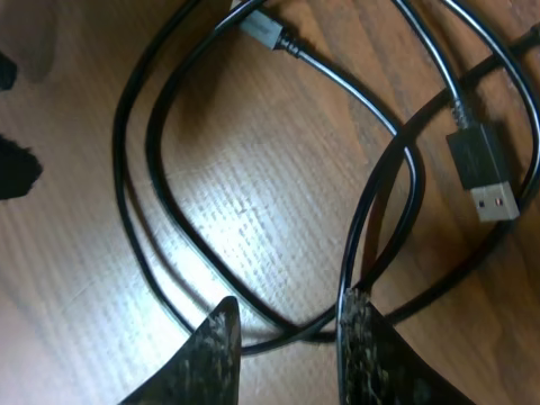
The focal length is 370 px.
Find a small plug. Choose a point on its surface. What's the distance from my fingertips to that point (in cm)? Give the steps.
Where the fingertips would meet: at (282, 335), depth ≈ 9.5 cm
Small plug: at (475, 147), depth ≈ 12.2 cm
Forward = object depth - fingertip depth = 12.2 - 9.5 = 2.7 cm
Right of the fingertips ≈ 6.5 cm
Down from the fingertips ≈ -5.3 cm
Total distance = √(forward² + right² + down²) = √(2.7² + 6.5² + (-5.3)²) = 8.8 cm
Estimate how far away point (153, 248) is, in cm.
17.0
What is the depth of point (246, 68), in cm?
15.5
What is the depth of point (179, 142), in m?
0.164
